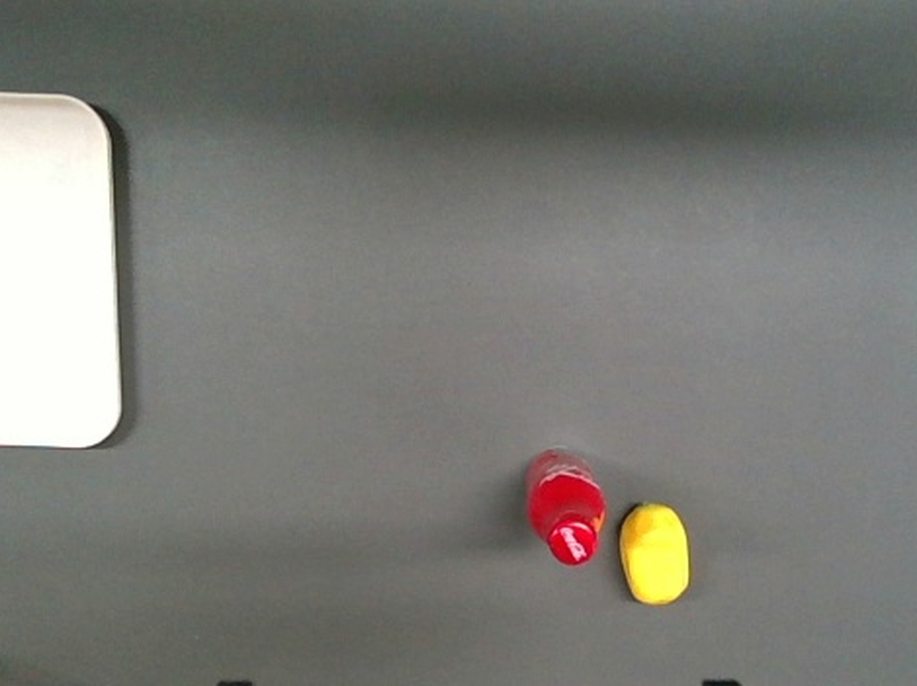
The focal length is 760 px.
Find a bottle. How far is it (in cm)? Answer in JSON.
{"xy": [562, 493], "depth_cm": 47.0}
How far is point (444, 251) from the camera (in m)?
0.581
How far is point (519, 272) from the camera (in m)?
0.584
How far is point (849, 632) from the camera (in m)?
0.625
